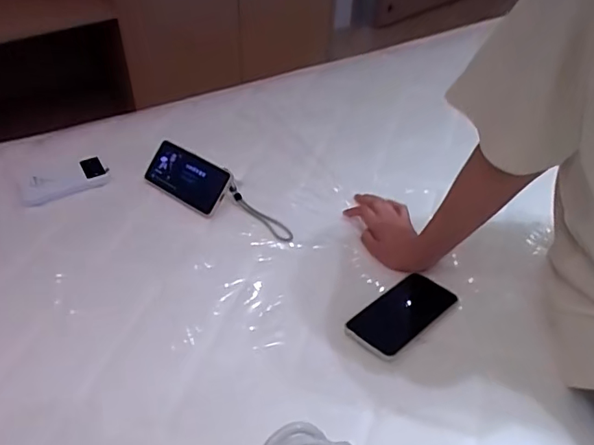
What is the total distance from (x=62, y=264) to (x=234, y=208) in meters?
0.284

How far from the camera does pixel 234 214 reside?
825 millimetres

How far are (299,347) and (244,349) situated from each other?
0.067m

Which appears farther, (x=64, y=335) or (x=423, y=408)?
(x=64, y=335)

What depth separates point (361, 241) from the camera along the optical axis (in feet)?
2.587

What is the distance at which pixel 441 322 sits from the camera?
2.147 ft

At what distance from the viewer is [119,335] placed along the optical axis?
62.1 centimetres

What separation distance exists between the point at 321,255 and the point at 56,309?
38.1 centimetres

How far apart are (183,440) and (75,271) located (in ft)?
1.017

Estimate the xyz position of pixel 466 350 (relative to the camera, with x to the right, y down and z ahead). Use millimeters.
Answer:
(207, 160, 637)

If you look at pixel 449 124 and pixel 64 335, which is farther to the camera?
pixel 449 124

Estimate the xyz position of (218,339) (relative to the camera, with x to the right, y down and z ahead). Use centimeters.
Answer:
(-9.8, 14.7, 61.2)

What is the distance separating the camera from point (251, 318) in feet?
2.082

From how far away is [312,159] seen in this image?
3.299 ft

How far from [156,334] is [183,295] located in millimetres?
70

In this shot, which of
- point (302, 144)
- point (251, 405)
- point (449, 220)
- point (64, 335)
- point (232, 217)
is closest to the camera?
point (251, 405)

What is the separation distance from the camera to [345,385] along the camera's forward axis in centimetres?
56.6

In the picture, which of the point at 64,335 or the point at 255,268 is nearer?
the point at 64,335

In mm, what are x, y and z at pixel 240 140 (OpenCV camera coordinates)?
(-121, -171, 1076)

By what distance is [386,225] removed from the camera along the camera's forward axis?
0.785 m

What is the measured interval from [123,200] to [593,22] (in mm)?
670

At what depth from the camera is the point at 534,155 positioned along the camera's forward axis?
21.25 inches

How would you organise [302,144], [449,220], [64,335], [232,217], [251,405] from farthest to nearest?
1. [302,144]
2. [232,217]
3. [449,220]
4. [64,335]
5. [251,405]
